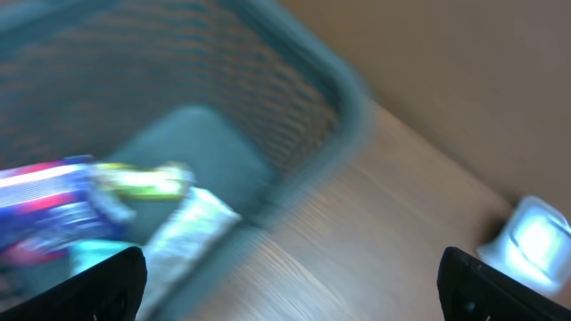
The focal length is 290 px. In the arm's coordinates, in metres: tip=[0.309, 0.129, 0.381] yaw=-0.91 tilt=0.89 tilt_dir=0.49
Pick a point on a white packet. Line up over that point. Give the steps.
White packet: at (202, 218)
Where the gripper would land: (232, 283)
Error right in the image ≈ -0.051 m
Error up in the image ≈ 0.086 m
Image right, in the arm's axes = (cos(yaw), sin(yaw)) = (cos(-0.91), sin(-0.91)) = (0.614, -0.790)
Image up, in the arm's axes = (-sin(yaw), cos(yaw)) = (0.790, 0.614)
Move = error right × image right + error up × image up = -0.051 × (0.614, -0.790) + 0.086 × (0.790, 0.614) = (0.037, 0.093) m
Target = tip + move = (0.309, 0.129) + (0.037, 0.093) = (0.346, 0.222) m
Distance to move = √(0.037² + 0.093²) = 0.100 m
Lined up before the move (within 0.02 m)? 0.100 ≥ 0.02, so no
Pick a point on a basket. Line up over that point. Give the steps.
Basket: at (199, 83)
Where the gripper would land: (232, 283)
Error right in the image ≈ -0.080 m
Error up in the image ≈ 0.299 m
Image right, in the arm's axes = (cos(yaw), sin(yaw)) = (cos(-0.91), sin(-0.91)) = (0.614, -0.790)
Image up, in the arm's axes = (-sin(yaw), cos(yaw)) = (0.790, 0.614)
Move = error right × image right + error up × image up = -0.080 × (0.614, -0.790) + 0.299 × (0.790, 0.614) = (0.187, 0.247) m
Target = tip + move = (0.309, 0.129) + (0.187, 0.247) = (0.496, 0.376) m
Distance to move = √(0.187² + 0.247²) = 0.310 m
Lined up before the move (within 0.02 m)? 0.310 ≥ 0.02, so no
